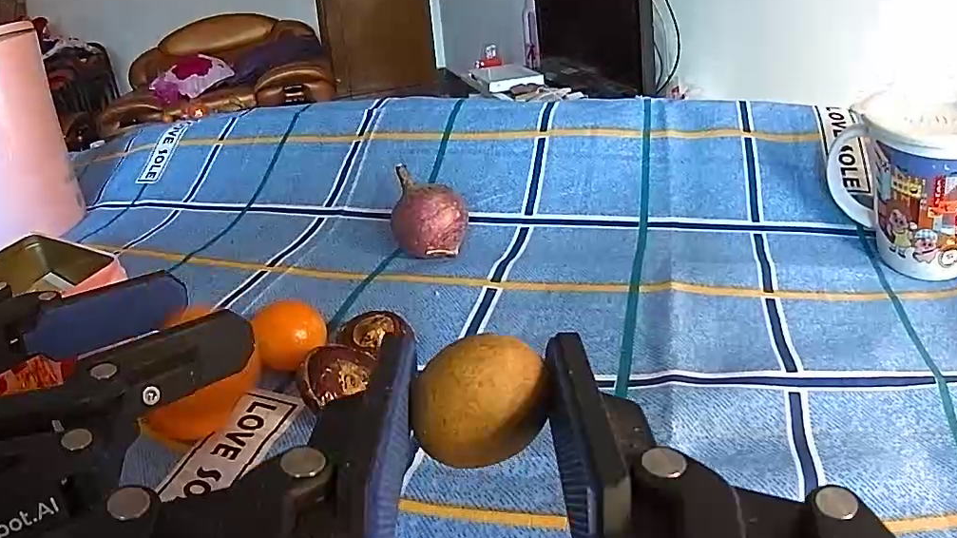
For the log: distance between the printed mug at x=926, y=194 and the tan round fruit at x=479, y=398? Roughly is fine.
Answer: About 29 cm
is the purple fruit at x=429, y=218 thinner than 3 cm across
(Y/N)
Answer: N
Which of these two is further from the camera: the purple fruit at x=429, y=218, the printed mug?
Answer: The purple fruit
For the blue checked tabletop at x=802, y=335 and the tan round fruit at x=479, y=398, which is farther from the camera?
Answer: The blue checked tabletop
